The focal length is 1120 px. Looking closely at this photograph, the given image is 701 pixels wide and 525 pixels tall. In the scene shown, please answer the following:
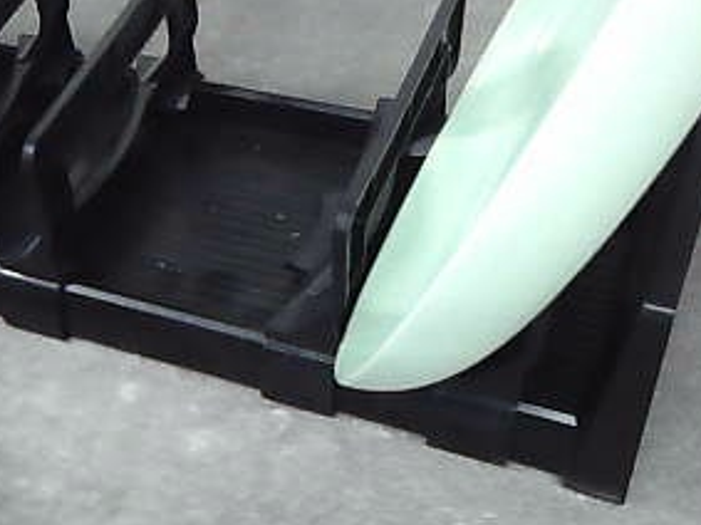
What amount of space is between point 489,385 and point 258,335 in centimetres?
6.7

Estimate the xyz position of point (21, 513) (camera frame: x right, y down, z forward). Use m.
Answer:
(-0.095, 0.073, 0.311)

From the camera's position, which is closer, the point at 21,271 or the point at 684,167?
the point at 684,167

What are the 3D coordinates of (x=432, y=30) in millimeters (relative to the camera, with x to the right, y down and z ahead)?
(23, -67, 339)

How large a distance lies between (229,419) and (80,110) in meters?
0.101

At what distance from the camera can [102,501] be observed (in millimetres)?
313

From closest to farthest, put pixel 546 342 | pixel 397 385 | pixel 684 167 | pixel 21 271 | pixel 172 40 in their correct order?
1. pixel 397 385
2. pixel 684 167
3. pixel 546 342
4. pixel 21 271
5. pixel 172 40

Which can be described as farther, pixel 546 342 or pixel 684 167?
pixel 546 342

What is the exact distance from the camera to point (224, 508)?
0.311 m

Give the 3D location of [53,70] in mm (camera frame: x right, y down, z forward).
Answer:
(-109, -71, 409)

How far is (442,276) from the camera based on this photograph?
0.216 meters

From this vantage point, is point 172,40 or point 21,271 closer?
point 21,271

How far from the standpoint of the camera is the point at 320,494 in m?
0.314

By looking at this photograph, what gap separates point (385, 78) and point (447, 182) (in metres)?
0.094

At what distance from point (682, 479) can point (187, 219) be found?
0.175 meters

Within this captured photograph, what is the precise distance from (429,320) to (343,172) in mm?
172

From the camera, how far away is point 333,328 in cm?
32.4

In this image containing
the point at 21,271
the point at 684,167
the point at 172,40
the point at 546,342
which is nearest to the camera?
the point at 684,167

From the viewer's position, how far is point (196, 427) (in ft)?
1.083

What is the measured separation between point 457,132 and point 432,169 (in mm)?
14

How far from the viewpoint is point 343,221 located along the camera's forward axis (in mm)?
287

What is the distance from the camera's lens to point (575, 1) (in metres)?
0.343

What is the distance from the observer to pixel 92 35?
1.509ft
